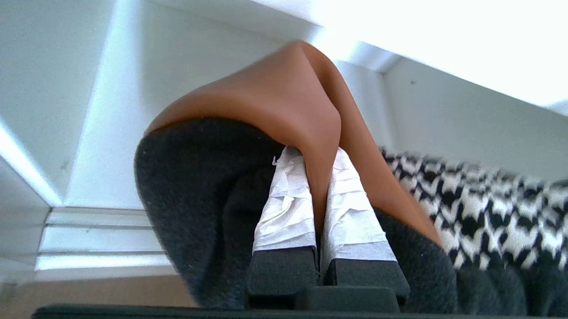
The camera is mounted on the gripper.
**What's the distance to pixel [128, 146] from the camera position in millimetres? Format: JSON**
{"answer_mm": 562}

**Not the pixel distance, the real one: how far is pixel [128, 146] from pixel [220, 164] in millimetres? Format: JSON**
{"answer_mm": 500}

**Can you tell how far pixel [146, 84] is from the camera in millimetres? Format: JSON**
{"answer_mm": 640}

